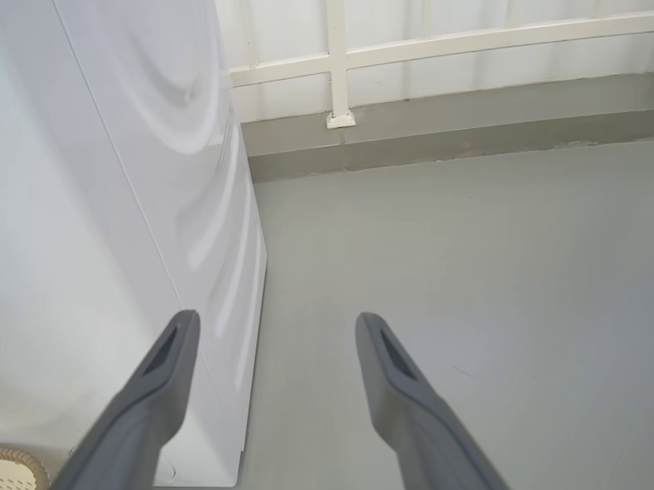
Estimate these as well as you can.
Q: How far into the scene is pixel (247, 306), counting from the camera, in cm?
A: 49.3 centimeters
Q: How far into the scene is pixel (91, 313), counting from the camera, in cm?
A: 21.6 centimeters
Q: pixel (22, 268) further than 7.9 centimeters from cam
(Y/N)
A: Y
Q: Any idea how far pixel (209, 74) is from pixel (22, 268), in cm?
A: 29.3 centimeters
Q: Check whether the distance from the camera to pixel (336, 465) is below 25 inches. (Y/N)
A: Y
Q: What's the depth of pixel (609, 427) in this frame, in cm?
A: 41.3 centimeters
